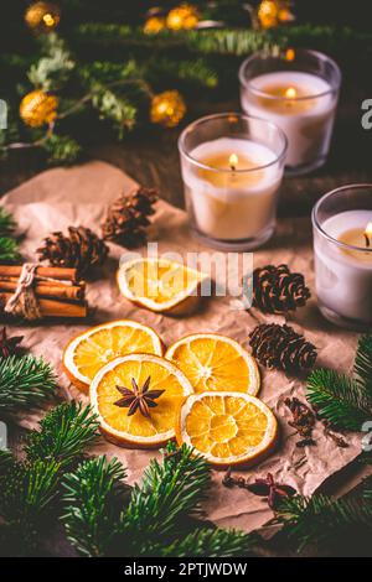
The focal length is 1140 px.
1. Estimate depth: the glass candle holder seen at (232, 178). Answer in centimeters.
About 76.8cm
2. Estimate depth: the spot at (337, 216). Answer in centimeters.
About 74.3cm
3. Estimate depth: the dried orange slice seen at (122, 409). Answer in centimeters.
About 66.8cm
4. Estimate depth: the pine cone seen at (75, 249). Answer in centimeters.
About 77.5cm
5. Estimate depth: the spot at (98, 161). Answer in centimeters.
About 88.5cm
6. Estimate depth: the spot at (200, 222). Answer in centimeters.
About 80.4cm
